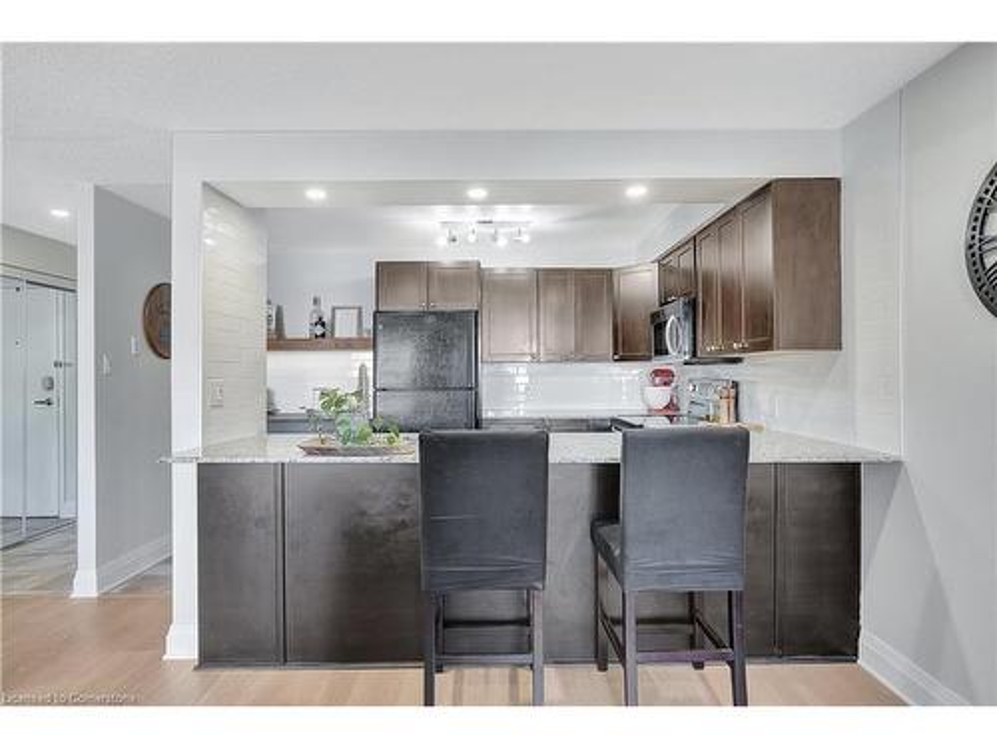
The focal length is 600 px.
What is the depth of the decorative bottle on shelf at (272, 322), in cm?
523.4
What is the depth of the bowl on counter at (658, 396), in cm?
502.7
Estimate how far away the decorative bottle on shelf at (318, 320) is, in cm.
522.7
